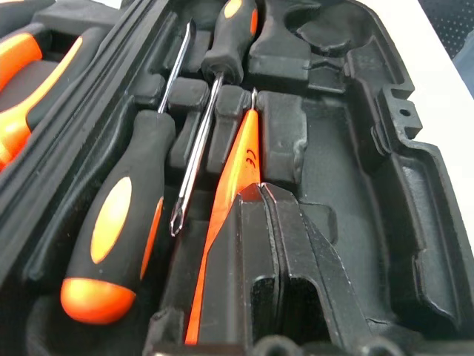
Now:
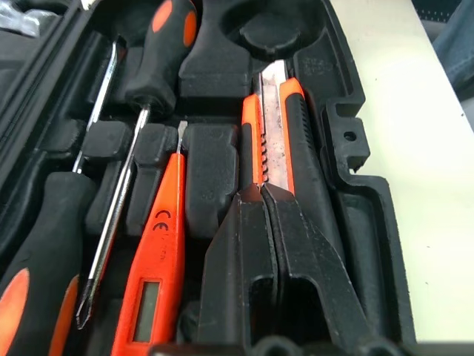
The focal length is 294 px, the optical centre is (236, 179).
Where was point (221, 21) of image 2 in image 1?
[283, 18]
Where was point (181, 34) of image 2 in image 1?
[249, 23]
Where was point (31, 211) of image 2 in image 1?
[121, 140]
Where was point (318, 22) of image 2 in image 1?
[364, 33]
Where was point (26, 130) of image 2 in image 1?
[120, 73]
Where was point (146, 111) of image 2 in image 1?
[220, 78]
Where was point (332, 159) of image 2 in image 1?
[391, 128]
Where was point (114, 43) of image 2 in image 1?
[188, 23]
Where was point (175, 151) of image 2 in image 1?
[249, 109]
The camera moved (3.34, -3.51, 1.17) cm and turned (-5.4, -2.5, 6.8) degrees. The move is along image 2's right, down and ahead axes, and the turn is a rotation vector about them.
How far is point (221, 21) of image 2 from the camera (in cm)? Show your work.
In image 1: (283, 18)
Lens distortion: small
Without the rotation = (283, 18) rotated by (5.4, 2.5, -6.8) degrees = (277, -27)
Shift in x = 277 - 221 = 56 px
Pixels from centre = 277 - 236 = 41 px
Depth = (focal length * move right - pixels from centre * move ahead) / shift = (294 * 3.34 - 41 * 1.17) / 56 = (981.96 - 47.97) / 56 = 933.99 / 56 = 16.7 cm
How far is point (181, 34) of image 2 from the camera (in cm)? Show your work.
In image 1: (249, 23)
Lens distortion: small
Without the rotation = (249, 23) rotated by (5.4, 2.5, -6.8) degrees = (242, -16)
Shift in x = 242 - 181 = 61 px
Pixels from centre = 242 - 236 = 6 px
Depth = (focal length * move right - pixels from centre * move ahead) / shift = (294 * 3.34 - 6 * 1.17) / 61 = (981.96 - 7.02) / 61 = 974.94 / 61 = 16.0 cm
